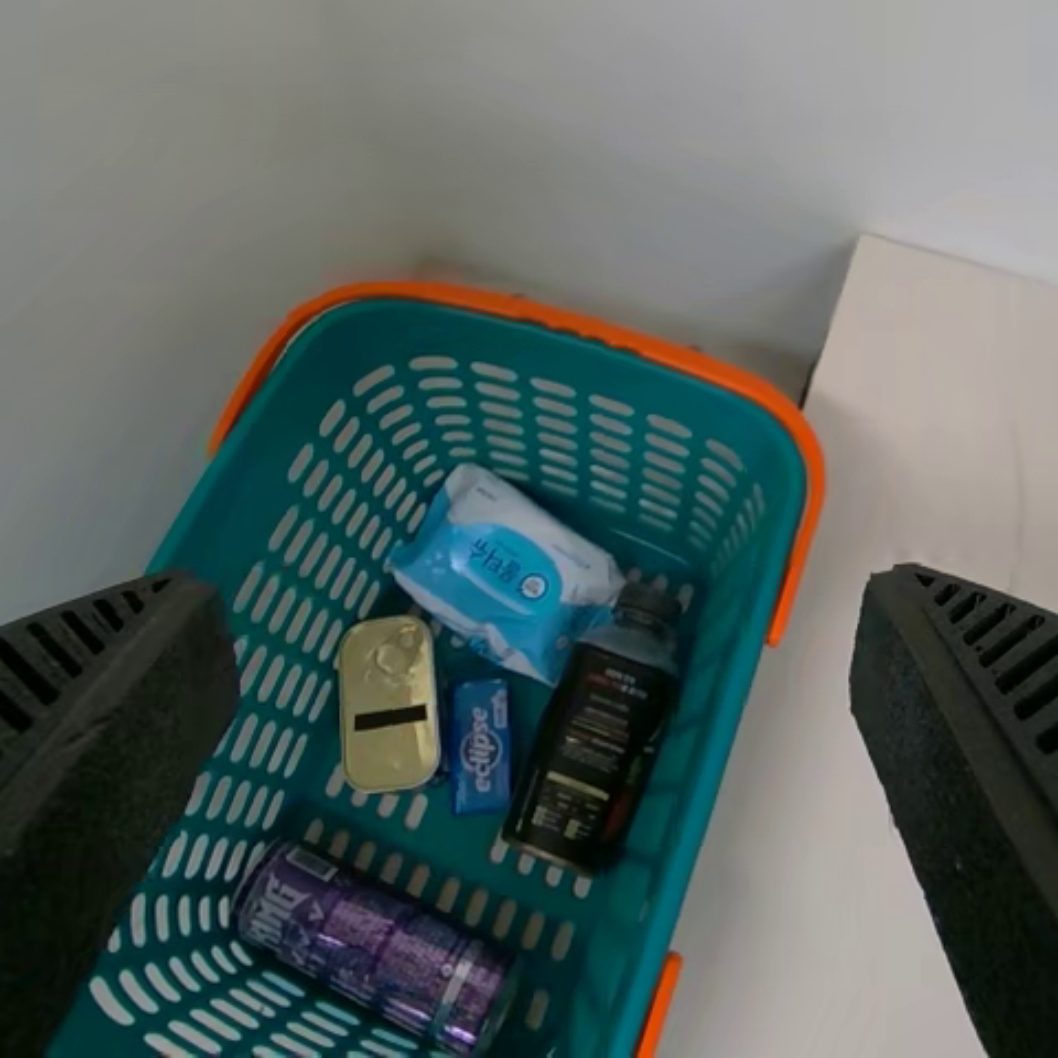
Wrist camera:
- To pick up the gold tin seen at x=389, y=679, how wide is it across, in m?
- About 0.058 m.
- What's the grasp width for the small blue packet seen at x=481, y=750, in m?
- About 0.033 m.
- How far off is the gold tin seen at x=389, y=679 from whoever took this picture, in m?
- About 0.506 m.
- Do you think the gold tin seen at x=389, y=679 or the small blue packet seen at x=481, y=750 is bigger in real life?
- The gold tin.
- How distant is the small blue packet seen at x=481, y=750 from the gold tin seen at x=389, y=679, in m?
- About 0.069 m.
